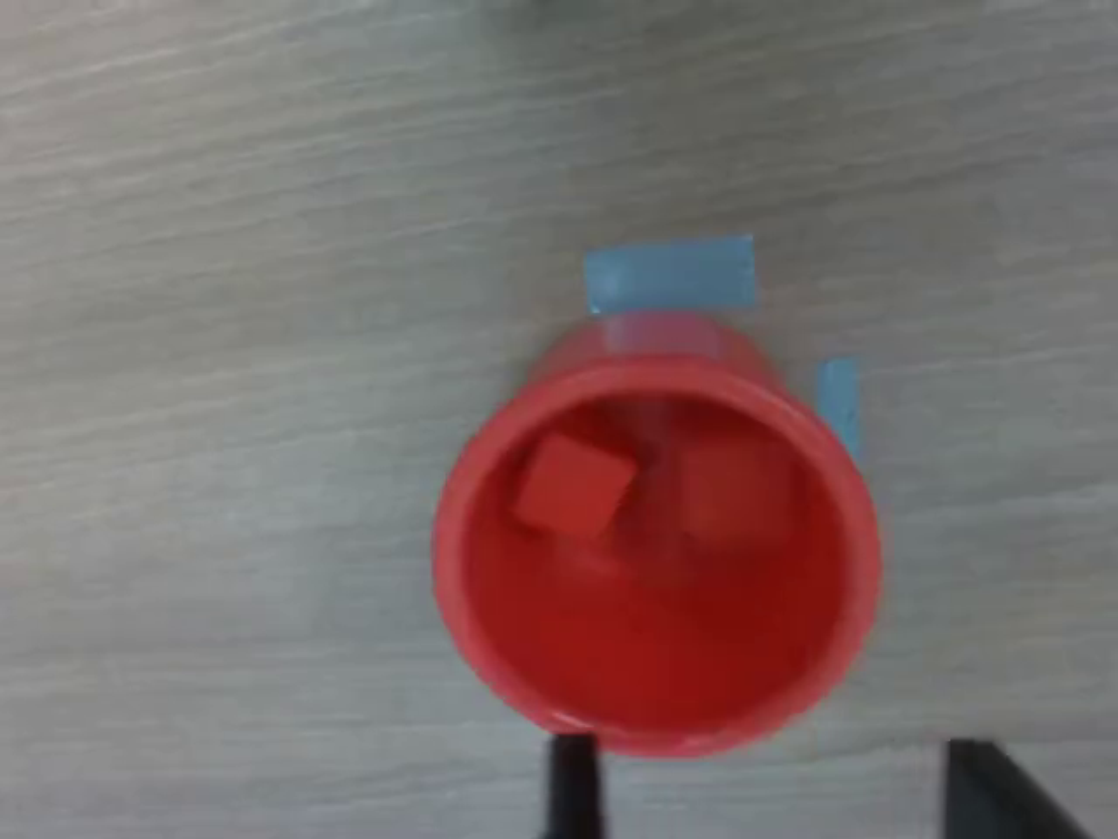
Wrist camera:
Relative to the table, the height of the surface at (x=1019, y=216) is zero centimetres.
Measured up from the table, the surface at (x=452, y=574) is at seven centimetres.
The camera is twenty-eight centimetres above the table.
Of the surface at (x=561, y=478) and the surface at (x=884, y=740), the surface at (x=561, y=478) is higher.
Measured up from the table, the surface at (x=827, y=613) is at six centimetres.
